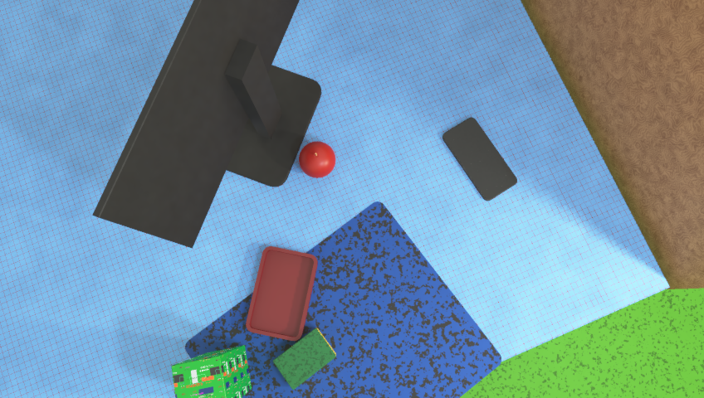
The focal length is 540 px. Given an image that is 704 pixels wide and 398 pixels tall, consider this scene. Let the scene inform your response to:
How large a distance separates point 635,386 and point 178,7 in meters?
1.764

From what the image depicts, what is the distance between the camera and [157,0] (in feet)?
3.451

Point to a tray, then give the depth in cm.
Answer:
(281, 293), 94.3 cm

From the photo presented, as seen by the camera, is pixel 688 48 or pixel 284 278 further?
pixel 284 278

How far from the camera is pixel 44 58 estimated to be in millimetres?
1029

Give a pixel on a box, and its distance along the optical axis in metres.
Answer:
(213,375), 0.746 metres

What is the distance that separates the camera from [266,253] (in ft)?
3.093

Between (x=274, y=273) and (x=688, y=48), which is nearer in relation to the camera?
(x=688, y=48)

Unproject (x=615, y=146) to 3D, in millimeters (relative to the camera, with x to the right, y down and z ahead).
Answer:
(478, -96, 970)

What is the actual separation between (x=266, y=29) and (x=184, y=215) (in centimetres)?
31.2

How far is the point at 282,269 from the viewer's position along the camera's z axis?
95.0cm

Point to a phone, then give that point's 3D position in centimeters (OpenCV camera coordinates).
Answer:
(479, 159), at (23.4, -7.3, 98.4)

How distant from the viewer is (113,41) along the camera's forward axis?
3.397ft

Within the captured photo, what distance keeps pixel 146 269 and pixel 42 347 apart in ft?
0.710

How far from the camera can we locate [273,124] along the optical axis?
969 mm

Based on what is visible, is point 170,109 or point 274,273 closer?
point 170,109

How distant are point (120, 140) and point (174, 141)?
0.410 meters

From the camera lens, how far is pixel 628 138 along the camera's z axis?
0.924 m

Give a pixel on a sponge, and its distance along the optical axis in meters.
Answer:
[305, 358], 0.898 meters

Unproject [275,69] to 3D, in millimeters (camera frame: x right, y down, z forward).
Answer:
(-146, -246, 1015)

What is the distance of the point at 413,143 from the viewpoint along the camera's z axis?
99.8 centimetres
